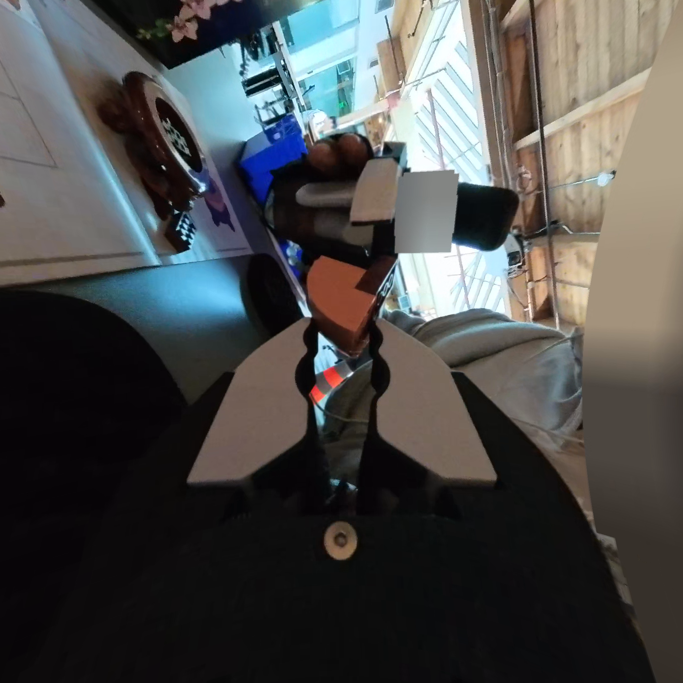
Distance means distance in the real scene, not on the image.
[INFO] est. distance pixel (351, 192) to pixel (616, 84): 4046 millimeters
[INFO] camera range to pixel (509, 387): 283 millimeters
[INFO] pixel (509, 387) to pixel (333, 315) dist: 245 millimeters
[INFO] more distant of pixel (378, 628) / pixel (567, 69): Pixel (567, 69)
